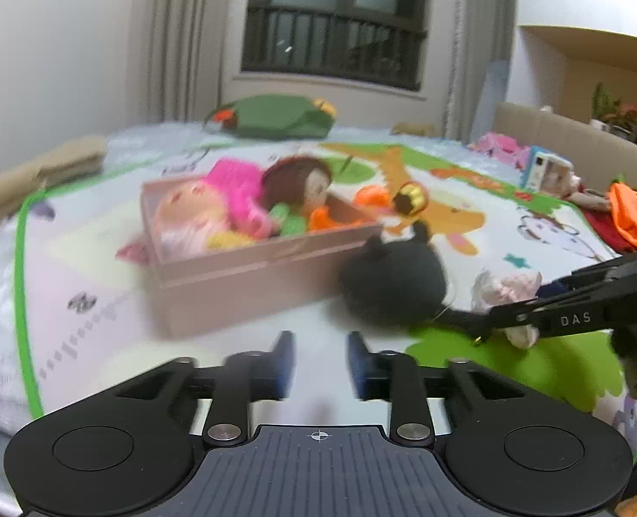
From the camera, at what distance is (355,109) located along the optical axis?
7.047 feet

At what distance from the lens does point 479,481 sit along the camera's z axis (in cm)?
4.2

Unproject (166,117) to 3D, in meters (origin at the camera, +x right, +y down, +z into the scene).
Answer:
(-1.003, -0.935, 1.805)

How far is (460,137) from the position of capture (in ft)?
7.478

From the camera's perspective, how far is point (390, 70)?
2138mm

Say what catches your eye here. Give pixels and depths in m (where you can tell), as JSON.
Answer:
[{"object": "pink box", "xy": [249, 274], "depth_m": 0.224}, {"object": "folded towel", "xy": [30, 175]}, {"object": "black plush doll", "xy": [397, 278], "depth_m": 0.221}, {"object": "pink frilly dress", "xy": [508, 289], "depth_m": 0.229}]

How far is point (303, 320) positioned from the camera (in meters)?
0.253

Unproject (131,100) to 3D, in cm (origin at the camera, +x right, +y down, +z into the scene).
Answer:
(-91.1, -77.1, 123.6)

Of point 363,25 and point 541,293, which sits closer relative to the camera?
point 541,293

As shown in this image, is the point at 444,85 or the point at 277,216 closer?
the point at 277,216

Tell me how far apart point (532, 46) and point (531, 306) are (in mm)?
2096

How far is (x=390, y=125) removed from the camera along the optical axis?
88.42 inches

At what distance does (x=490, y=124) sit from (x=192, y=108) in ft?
6.894

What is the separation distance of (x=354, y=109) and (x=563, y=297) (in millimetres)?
2267

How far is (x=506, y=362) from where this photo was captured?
22.1 cm

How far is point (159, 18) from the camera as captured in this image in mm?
1449

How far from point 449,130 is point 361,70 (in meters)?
0.844

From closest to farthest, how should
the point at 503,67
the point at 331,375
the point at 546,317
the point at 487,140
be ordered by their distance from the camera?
the point at 546,317 < the point at 331,375 < the point at 487,140 < the point at 503,67
